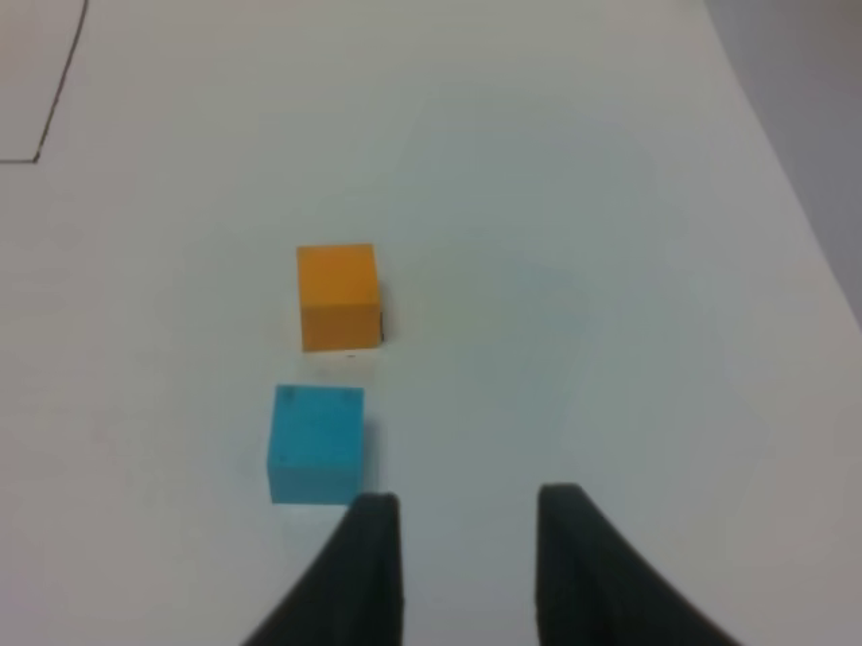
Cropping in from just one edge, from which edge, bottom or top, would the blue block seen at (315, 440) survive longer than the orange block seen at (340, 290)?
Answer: Top.
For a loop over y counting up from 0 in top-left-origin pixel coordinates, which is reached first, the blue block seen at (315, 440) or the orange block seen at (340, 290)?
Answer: The orange block.
